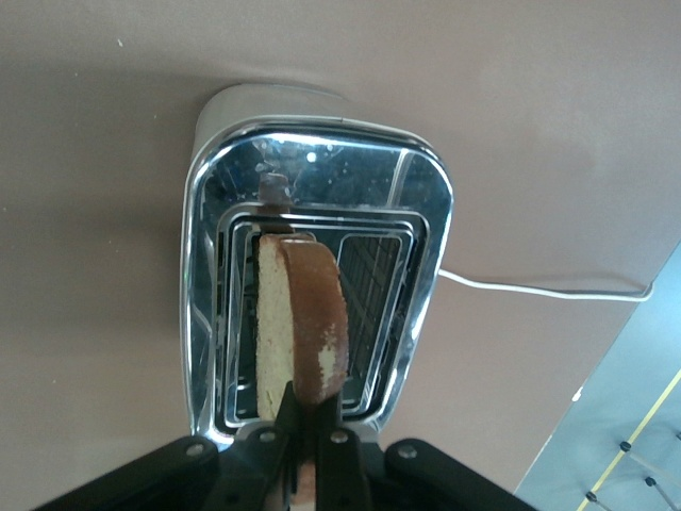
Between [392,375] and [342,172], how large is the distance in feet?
0.515

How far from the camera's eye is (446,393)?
606mm

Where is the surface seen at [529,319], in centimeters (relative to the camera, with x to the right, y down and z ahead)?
(26.4, 8.9, 58.1)

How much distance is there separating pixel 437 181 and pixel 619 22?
0.352 metres

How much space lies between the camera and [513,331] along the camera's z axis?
0.584m

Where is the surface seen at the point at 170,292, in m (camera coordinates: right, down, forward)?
(-0.174, 0.035, 0.414)

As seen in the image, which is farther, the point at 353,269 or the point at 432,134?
the point at 432,134

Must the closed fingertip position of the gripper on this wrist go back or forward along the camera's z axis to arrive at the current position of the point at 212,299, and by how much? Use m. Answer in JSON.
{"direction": "forward", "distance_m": 0.063}

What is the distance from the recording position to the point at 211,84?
1.111 ft

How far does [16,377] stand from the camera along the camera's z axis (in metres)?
0.410

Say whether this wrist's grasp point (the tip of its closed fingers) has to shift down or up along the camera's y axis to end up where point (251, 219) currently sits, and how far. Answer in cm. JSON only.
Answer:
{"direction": "up", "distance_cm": 7.9}

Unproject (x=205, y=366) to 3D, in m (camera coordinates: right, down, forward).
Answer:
(-0.082, 0.066, 0.246)

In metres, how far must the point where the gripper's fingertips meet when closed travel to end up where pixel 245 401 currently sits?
0.128

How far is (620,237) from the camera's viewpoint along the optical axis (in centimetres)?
55.7

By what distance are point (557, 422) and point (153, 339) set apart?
2.247 feet

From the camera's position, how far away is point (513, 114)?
0.428 m

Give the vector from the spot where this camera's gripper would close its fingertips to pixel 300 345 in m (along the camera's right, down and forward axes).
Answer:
(-0.003, -0.031, -0.029)

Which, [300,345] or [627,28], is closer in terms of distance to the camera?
[300,345]

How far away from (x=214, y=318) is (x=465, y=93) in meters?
0.324

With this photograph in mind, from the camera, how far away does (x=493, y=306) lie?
0.549 meters

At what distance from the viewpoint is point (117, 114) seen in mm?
330

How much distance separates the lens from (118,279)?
15.47 inches

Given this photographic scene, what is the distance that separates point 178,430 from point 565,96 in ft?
1.921

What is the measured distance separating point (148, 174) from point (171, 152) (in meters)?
0.028

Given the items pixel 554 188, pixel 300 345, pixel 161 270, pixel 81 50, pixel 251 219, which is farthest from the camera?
pixel 554 188

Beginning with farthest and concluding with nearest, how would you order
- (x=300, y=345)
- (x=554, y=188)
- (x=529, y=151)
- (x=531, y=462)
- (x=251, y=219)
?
(x=531, y=462) → (x=554, y=188) → (x=529, y=151) → (x=251, y=219) → (x=300, y=345)
